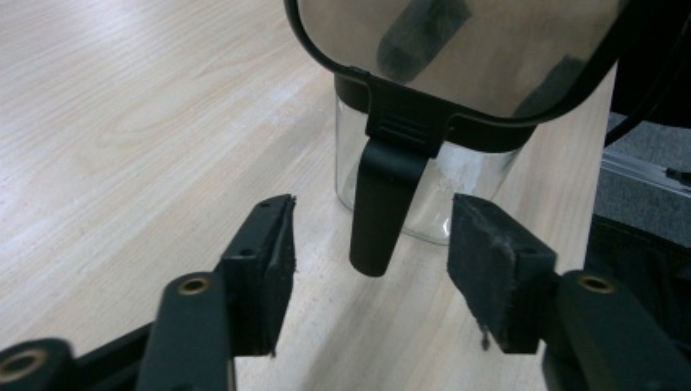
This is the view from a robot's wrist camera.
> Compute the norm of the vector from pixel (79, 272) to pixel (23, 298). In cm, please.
about 2.1 cm
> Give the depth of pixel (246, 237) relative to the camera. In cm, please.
about 7.8 cm
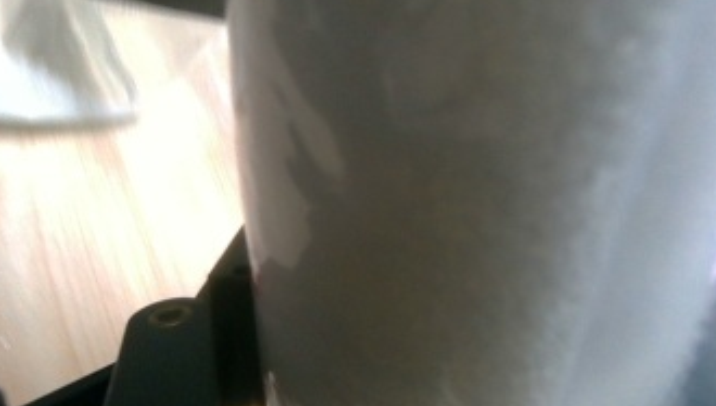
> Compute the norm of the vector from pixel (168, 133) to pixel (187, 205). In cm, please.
about 3.4 cm
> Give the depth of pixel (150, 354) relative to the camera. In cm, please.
about 6.2 cm
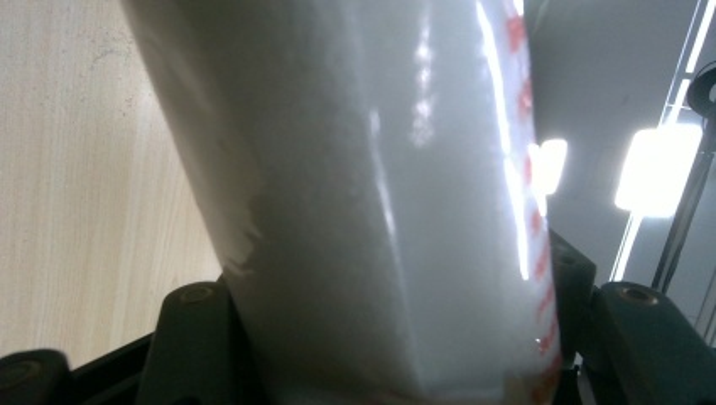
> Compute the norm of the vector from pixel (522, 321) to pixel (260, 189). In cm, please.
about 5.0 cm
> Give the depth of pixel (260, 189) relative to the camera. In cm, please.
about 5.5 cm
